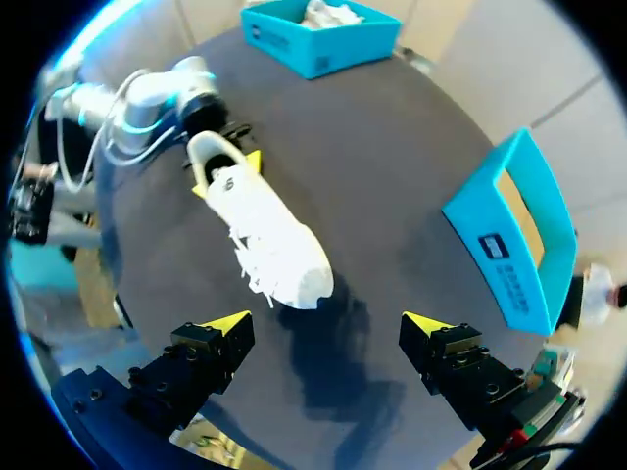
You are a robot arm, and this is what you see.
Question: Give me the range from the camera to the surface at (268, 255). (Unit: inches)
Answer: It's roughly 9.2 inches from the lens.

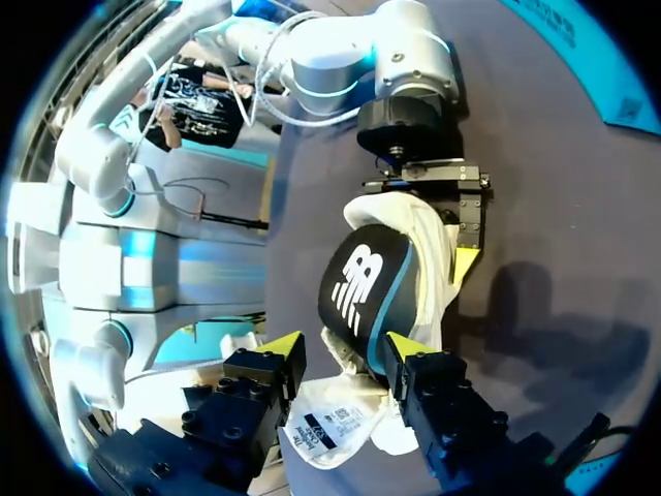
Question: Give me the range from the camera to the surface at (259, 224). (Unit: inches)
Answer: It's roughly 49.7 inches from the lens.

